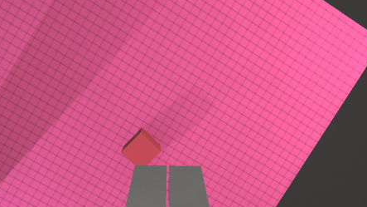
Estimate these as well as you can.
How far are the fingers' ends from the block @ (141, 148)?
About 284 mm.
